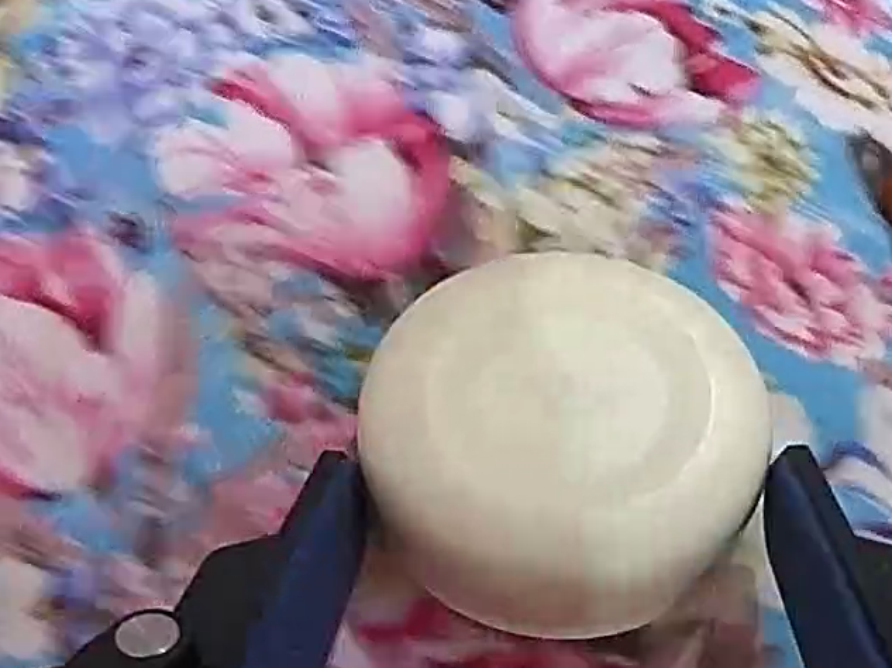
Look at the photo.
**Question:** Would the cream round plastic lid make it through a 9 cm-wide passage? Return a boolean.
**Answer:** true

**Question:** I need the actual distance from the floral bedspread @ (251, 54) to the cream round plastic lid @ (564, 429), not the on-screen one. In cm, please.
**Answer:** roughly 11.1 cm

